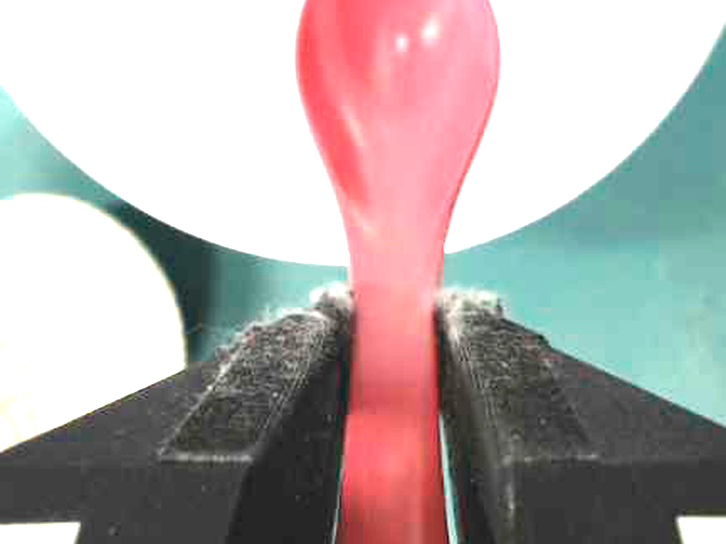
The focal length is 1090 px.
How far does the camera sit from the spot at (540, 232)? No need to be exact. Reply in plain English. The spot at (540, 232) has a depth from the camera of 27 centimeters.
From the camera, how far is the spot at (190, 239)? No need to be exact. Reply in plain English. The spot at (190, 239) is at a depth of 29 centimeters.
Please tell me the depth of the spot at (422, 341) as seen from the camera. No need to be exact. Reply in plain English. The spot at (422, 341) appears at a camera distance of 16 centimeters.
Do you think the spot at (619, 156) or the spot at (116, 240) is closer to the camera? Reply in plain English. The nearer to the camera, of the spot at (619, 156) and the spot at (116, 240), is the spot at (619, 156).
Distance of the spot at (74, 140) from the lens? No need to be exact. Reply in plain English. The camera depth at the spot at (74, 140) is 21 centimeters.
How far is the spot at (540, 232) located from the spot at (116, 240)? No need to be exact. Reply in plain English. Going straight from the spot at (540, 232) to the spot at (116, 240) covers 10 centimeters.
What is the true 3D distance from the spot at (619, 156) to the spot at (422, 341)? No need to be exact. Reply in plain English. The distance from the spot at (619, 156) to the spot at (422, 341) is 6 centimeters.
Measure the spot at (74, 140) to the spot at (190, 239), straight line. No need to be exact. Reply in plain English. In the real scene, the spot at (74, 140) and the spot at (190, 239) are separated by 8 centimeters, point to point.
